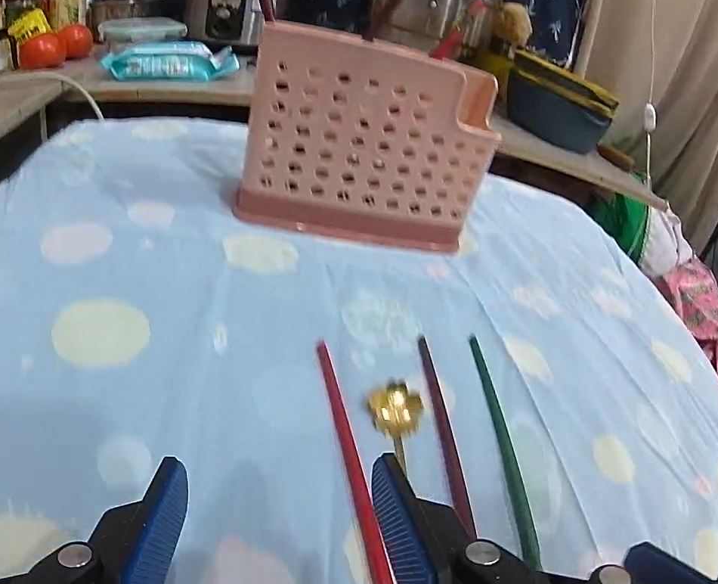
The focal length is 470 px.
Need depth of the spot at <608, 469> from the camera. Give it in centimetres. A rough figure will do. Approximately 23 cm.
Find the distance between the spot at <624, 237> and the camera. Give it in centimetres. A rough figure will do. Approximately 93 cm.
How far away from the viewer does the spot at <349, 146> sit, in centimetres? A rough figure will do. Approximately 31 cm.
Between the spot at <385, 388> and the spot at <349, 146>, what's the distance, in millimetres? Approximately 170 mm.
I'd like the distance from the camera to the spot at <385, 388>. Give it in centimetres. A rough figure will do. Approximately 22 cm.
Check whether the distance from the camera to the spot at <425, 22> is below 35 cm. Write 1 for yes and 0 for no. 0
